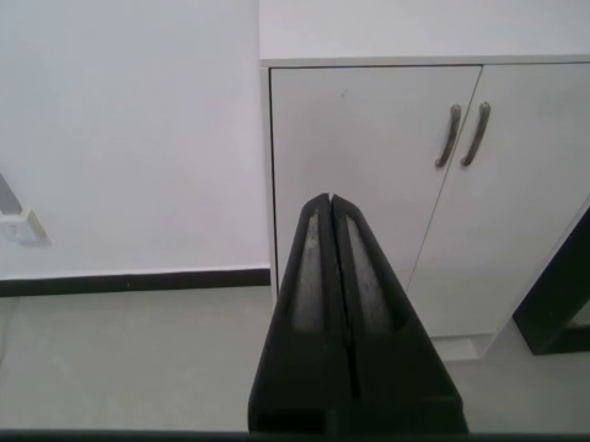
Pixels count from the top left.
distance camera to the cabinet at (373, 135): 446 mm
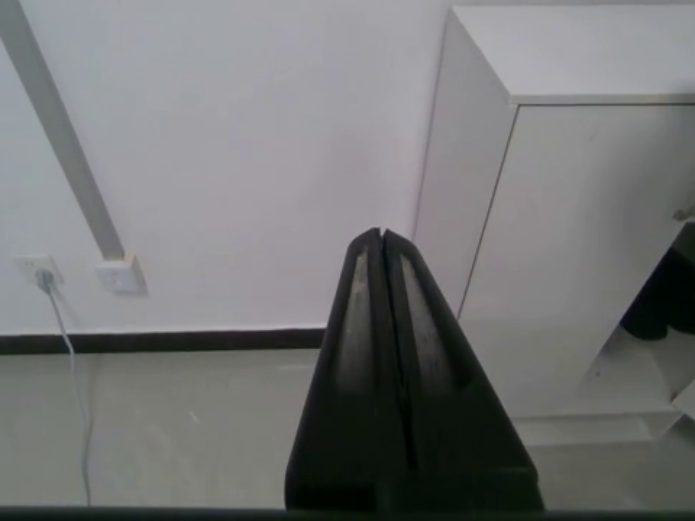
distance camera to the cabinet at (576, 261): 509 mm
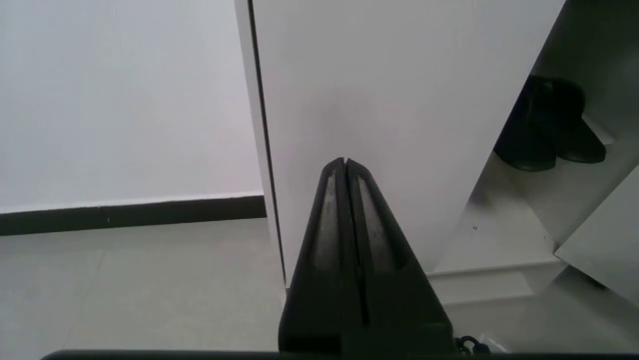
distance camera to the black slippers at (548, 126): 390 mm
